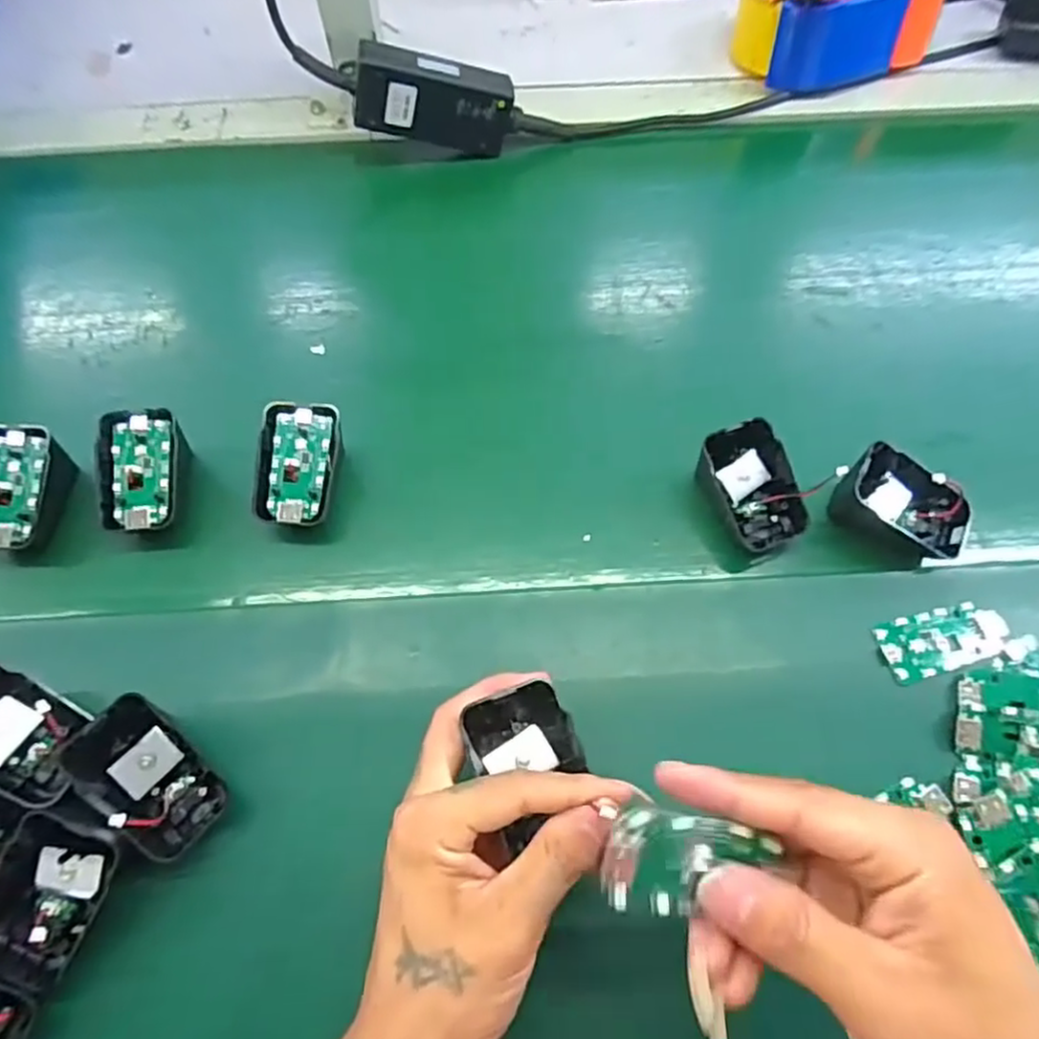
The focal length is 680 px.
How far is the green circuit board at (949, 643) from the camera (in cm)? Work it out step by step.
Edges: (880, 656), (1006, 622)
True size ≈ 6.7 cm
Size in pixels = √((1006 − 880)² + (656 − 622)²) = 131 px
Distance from the camera = focal length × true size ÷ size in pixels = 680 × 6.7 ÷ 131 = 34.8 cm
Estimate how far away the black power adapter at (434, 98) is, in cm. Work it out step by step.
Edges: (355, 82), (511, 120)
True size ≈ 12.0 cm
Size in pixels = √((511 − 355)² + (120 − 82)²) = 161 px
Distance from the camera = focal length × true size ÷ size in pixels = 680 × 12.0 ÷ 161 = 50.7 cm
